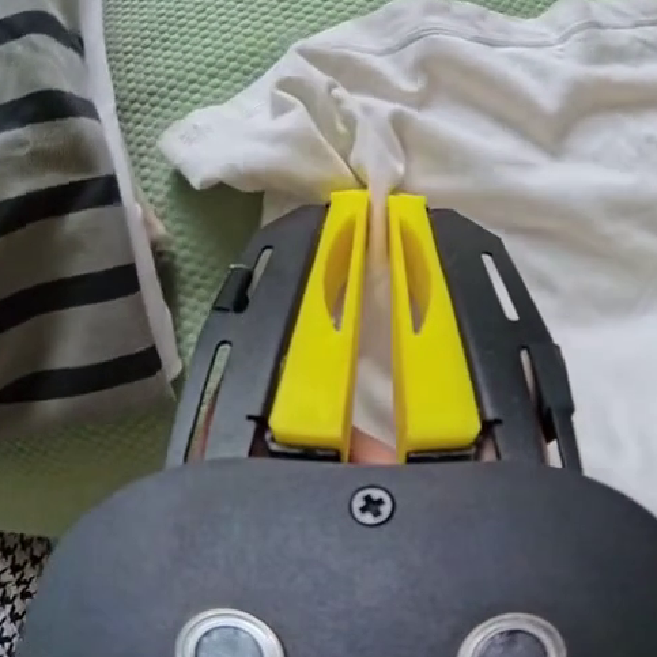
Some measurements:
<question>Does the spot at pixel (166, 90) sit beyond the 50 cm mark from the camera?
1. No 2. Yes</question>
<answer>1</answer>
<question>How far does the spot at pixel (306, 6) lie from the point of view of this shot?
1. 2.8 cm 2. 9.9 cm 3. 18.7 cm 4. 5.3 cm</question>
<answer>3</answer>
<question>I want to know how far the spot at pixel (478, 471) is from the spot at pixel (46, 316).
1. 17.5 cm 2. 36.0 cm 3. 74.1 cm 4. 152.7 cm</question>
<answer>1</answer>
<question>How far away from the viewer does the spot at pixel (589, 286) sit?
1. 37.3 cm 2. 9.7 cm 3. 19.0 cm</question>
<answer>3</answer>
